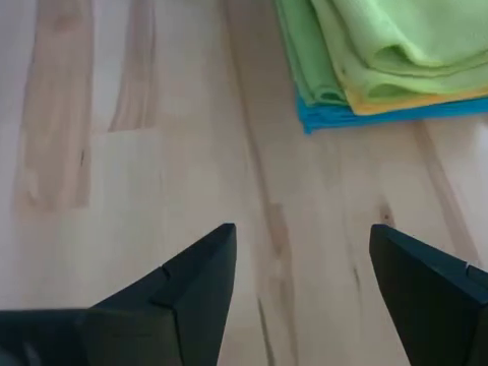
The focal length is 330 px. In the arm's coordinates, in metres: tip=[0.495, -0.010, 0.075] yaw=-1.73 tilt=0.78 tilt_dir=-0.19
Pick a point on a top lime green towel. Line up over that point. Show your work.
Top lime green towel: at (412, 46)
Where the gripper would land: (295, 276)
Error right in the image: about 0.064 m
Error up in the image: about 0.120 m
Image right, in the arm's axes = (cos(yaw), sin(yaw)) = (cos(-1.73), sin(-1.73)) = (-0.159, -0.987)
Image up, in the arm's axes = (-sin(yaw), cos(yaw)) = (0.987, -0.159)
Move = error right * image right + error up * image up = 0.064 * (-0.159, -0.987) + 0.120 * (0.987, -0.159) = (0.108, -0.082) m
Goal = tip + move = (0.495, -0.010) + (0.108, -0.082) = (0.603, -0.092) m
Distance to move = sqrt(0.108^2 + (-0.082)^2) = 0.136 m
Lined up to begin with (within 0.02 m)? 0.136 >= 0.02, so no
